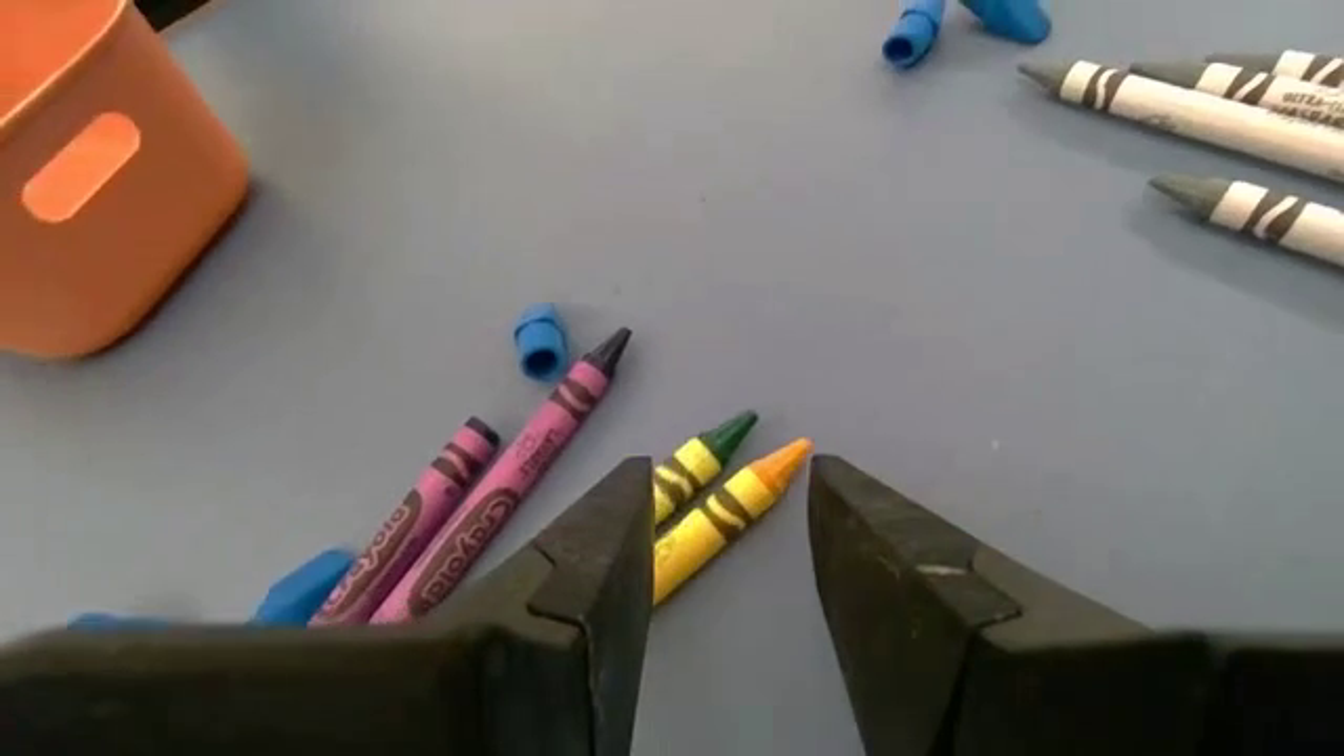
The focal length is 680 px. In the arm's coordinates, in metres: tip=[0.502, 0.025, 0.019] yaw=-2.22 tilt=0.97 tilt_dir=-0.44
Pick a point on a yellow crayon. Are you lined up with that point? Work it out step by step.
Yellow crayon: at (721, 517)
Where the gripper would land if it went straight down: (764, 535)
Offset right in the picture: about -0.007 m
Offset up in the picture: about 0.002 m
Picture right, in the arm's axes = (cos(yaw), sin(yaw)) = (cos(-2.22), sin(-2.22)) = (-0.605, -0.797)
Picture up, in the arm's axes = (-sin(yaw), cos(yaw)) = (0.797, -0.605)
Move = offset right * picture right + offset up * picture up = -0.007 * (-0.605, -0.797) + 0.002 * (0.797, -0.605) = (0.006, 0.004) m
New position = tip + move = (0.502, 0.025) + (0.006, 0.004) = (0.508, 0.029) m
Distance to move = sqrt(0.006^2 + 0.004^2) = 0.007 m
Lined up (within 0.02 m)? 0.007 < 0.02, so yes
